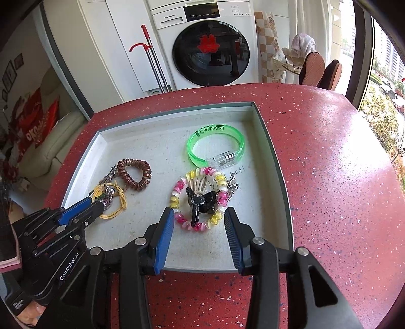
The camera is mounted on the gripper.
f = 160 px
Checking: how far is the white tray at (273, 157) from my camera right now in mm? 148 millimetres
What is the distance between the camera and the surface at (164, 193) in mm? 184 millimetres
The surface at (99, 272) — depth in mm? 52 millimetres
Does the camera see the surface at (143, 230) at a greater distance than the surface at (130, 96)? no
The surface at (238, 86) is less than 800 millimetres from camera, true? yes
